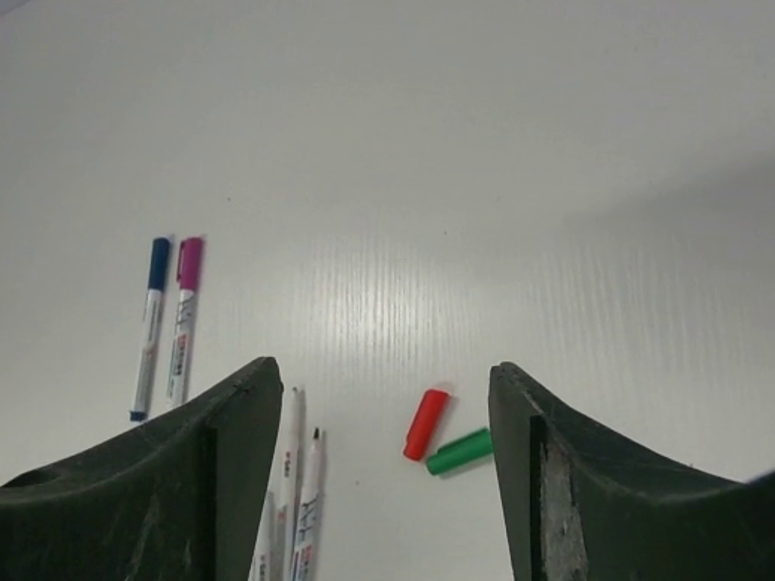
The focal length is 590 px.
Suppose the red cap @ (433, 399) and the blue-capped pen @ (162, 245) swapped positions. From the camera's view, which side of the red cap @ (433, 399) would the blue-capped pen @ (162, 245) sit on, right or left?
right
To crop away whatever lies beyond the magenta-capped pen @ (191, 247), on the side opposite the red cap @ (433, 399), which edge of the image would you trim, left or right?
left
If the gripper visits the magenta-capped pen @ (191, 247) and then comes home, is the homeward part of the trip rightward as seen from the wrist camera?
yes
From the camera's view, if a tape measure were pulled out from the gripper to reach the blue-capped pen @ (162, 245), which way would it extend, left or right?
left
